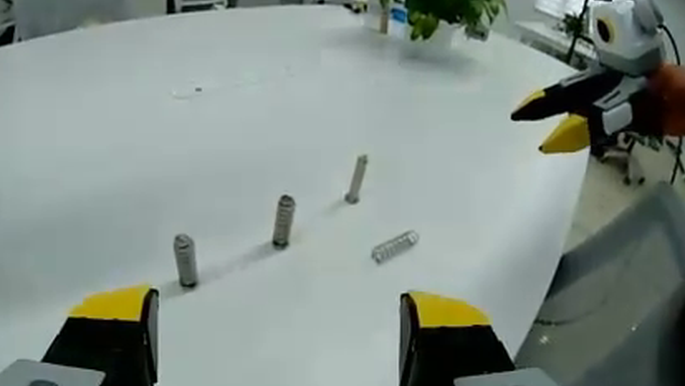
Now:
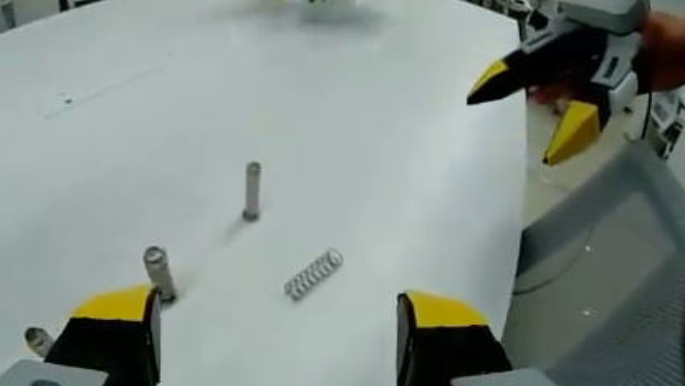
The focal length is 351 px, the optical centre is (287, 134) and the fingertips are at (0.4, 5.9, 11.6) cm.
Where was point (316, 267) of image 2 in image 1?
[398, 242]
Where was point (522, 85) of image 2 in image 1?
[556, 111]
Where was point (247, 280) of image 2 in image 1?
[343, 243]
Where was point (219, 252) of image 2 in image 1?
[324, 220]
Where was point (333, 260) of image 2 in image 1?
[411, 239]
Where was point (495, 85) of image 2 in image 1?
[534, 107]
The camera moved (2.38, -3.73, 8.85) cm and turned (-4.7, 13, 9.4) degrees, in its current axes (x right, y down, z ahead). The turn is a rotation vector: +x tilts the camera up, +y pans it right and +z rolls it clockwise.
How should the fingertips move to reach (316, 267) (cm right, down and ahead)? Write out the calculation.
In image 1: (398, 242)
Lens distortion: small
With the camera's turn undone = (398, 242) rotated by (4.7, -13, -9.4) degrees = (327, 195)
Disparity in y = 195 - 267 = -72 px
Pixels from centre = 195 - 134 = 61 px
Depth = (focal length * move down - pixels from centre * move ahead) / disparity = (351 * (-3.73) - 61 * 8.85) / (-72) = (-1309.23 - 539.85) / (-72) = -1849.08 / (-72) = 25.7 cm
Right of the camera: about 2.3 cm
Down from the camera: about 10.3 cm
Offset = (right, down, depth) - fingertips = (2.3, 10.3, 25.7) - (0.4, 5.9, 11.6) = (1.9, 4.4, 14.1) cm
Would the fingertips close on that exact spot? no
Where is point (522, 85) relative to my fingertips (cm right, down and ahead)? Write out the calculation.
In image 1: (556, 111)
Lens distortion: too large to triangulate
Estimated depth: about 24.5 cm
Right of the camera: about 19.8 cm
Down from the camera: about -4.2 cm
Offset = (right, down, depth) - fingertips = (19.8, -4.2, 24.5) - (0.4, 5.9, 11.6) = (19.4, -10.1, 12.9) cm
Would the fingertips close on that exact spot? no
